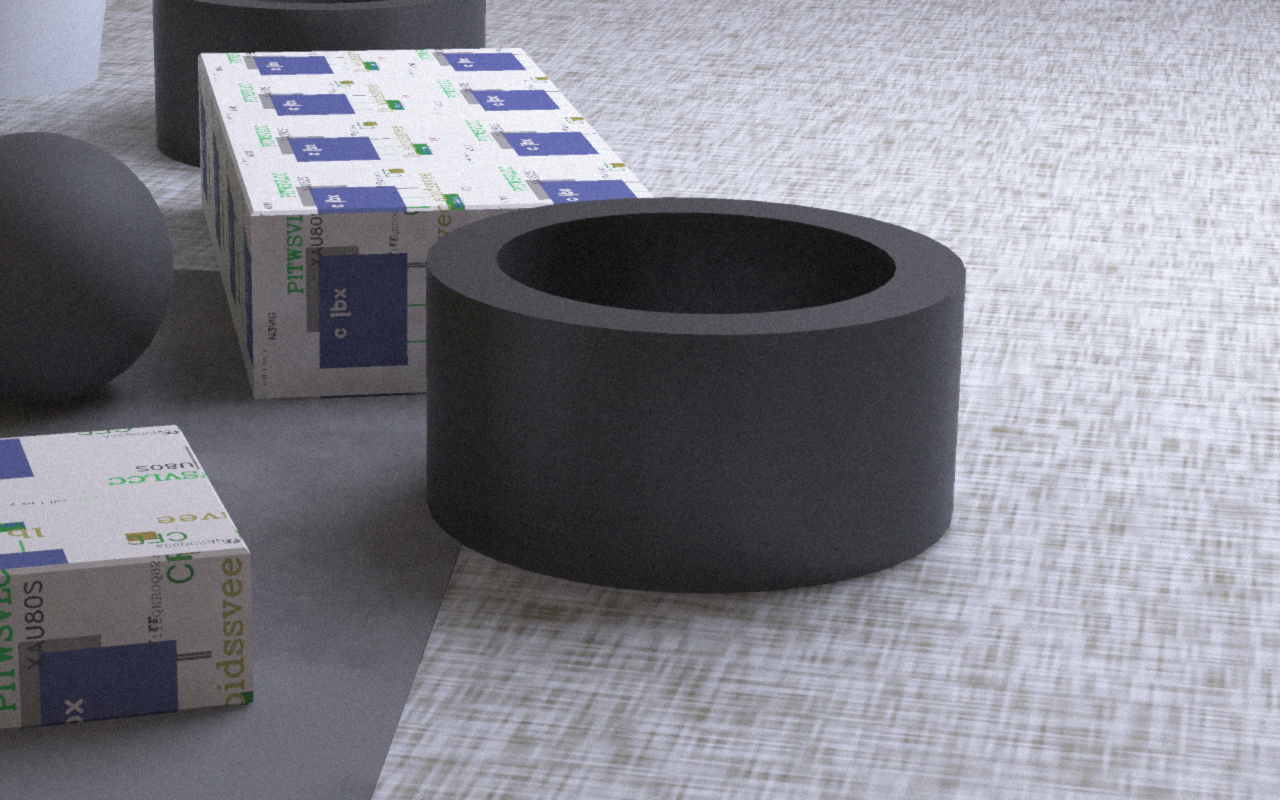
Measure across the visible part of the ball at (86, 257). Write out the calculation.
Actual span: about 5.2 cm
Edges: (86, 392), (87, 142)
Apparent span = sqrt((87 - 86)^2 + (392 - 142)^2) = 250 px
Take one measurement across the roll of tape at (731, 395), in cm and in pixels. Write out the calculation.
Actual span: about 9.9 cm
Edges: (426, 389), (958, 401)
Apparent span = sqrt((958 - 426)^2 + (401 - 389)^2) = 532 px
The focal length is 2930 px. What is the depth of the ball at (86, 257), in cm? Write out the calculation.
Depth = focal length * actual span / apparent span = 2930 * 5.2 / 250 = 60.9 cm
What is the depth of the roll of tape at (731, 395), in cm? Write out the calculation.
Depth = focal length * actual span / apparent span = 2930 * 9.9 / 532 = 54.5 cm
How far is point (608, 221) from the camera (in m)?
0.59
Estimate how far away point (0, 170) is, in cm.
59.6
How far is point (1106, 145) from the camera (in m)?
0.89
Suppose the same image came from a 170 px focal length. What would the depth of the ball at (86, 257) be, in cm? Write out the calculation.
Depth = focal length * actual span / apparent span = 170 * 5.2 / 250 = 3.5 cm
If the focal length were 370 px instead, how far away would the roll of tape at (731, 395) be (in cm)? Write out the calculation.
Depth = focal length * actual span / apparent span = 370 * 9.9 / 532 = 6.9 cm
